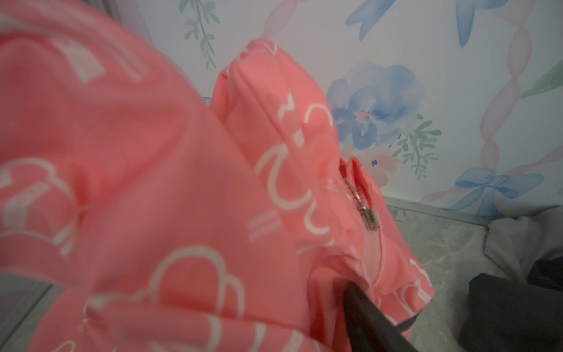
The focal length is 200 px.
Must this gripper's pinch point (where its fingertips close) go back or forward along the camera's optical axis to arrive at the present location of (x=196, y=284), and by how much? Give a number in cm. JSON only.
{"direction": "back", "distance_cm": 1.7}

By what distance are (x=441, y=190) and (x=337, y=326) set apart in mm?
455

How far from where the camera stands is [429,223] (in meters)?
0.38

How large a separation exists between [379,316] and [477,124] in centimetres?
39.8

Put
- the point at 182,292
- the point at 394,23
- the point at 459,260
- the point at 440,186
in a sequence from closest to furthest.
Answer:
the point at 182,292
the point at 394,23
the point at 459,260
the point at 440,186

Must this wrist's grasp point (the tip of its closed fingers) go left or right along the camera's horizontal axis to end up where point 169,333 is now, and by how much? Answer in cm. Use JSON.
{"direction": "left", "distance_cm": 3.5}

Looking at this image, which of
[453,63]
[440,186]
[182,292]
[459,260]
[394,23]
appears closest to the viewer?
[182,292]

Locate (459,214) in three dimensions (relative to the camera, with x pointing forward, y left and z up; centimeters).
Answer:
(43.1, -40.1, -7.0)

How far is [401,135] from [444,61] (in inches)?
4.27

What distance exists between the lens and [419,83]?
0.945ft

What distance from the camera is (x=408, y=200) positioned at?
437 mm

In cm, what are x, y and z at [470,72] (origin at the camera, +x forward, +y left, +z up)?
(27.3, -26.9, 13.9)

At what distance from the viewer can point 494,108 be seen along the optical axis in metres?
0.30

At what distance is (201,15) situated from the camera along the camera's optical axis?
0.864ft

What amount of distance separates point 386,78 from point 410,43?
44 mm

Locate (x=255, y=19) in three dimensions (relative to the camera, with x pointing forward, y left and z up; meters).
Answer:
(0.261, 0.028, 0.199)

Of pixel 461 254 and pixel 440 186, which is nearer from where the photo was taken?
pixel 461 254

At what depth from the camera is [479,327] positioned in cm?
24.0

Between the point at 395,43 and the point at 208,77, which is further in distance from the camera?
the point at 208,77

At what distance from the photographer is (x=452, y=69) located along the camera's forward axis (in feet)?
0.89

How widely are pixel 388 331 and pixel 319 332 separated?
0.106ft

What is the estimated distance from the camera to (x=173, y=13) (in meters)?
0.27

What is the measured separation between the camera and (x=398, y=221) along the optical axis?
37.1 centimetres

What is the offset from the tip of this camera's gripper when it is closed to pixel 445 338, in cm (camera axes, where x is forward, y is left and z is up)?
(15.9, -21.8, -13.9)

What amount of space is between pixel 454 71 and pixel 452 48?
0.03 m

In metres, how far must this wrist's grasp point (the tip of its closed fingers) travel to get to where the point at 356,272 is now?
0.04

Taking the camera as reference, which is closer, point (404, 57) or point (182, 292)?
point (182, 292)
